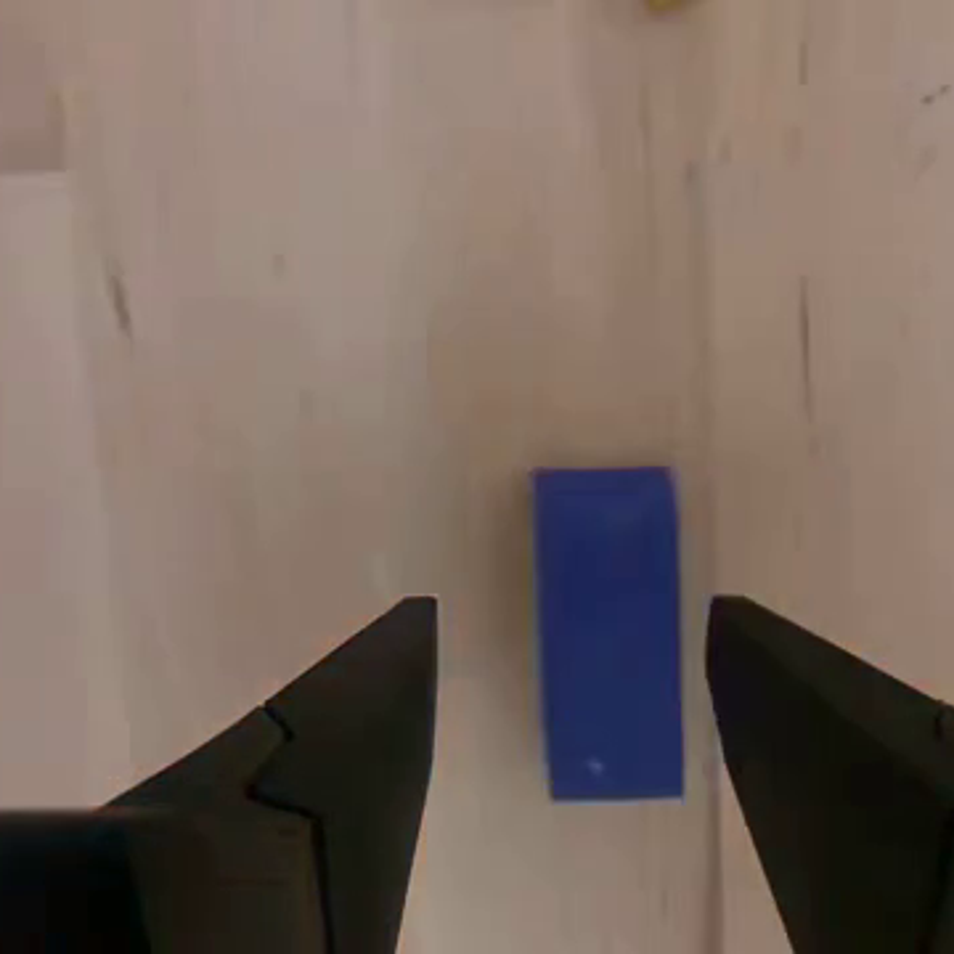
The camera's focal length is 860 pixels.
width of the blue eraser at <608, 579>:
2.0cm
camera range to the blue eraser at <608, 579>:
12.4cm
